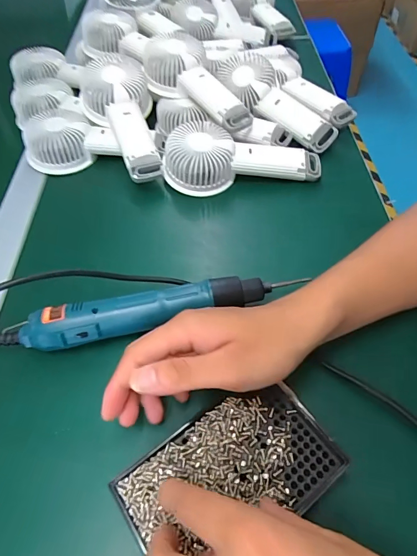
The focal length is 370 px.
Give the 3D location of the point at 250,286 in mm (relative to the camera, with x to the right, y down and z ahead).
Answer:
(37, 7, 318)

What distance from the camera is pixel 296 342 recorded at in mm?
243

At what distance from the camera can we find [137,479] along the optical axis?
24.5 cm

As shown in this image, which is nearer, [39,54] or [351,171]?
[351,171]

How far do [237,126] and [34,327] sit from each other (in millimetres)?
311

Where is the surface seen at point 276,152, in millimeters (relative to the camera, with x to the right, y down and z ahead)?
(80, -146, 426)

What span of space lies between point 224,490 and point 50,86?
52.4cm

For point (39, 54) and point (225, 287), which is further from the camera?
point (39, 54)

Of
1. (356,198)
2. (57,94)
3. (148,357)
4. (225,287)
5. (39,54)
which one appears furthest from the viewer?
(39,54)

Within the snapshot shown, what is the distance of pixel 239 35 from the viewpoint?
0.595 metres

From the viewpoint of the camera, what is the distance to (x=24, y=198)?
1.471ft

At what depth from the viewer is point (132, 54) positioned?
525mm

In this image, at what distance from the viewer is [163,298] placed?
30.7 centimetres

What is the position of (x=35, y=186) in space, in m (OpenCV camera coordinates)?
(-0.213, -0.112, 0.451)

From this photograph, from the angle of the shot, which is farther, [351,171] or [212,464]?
[351,171]

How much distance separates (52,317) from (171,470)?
5.86 inches

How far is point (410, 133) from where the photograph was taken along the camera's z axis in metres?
1.701

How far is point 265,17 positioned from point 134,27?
0.279m

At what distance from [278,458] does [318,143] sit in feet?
1.207

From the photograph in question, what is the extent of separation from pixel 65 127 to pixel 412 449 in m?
0.475

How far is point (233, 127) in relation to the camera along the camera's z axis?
0.430 meters

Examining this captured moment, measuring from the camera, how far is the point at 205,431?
26.2 cm

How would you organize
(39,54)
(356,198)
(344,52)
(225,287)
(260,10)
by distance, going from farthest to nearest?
(344,52)
(260,10)
(39,54)
(356,198)
(225,287)
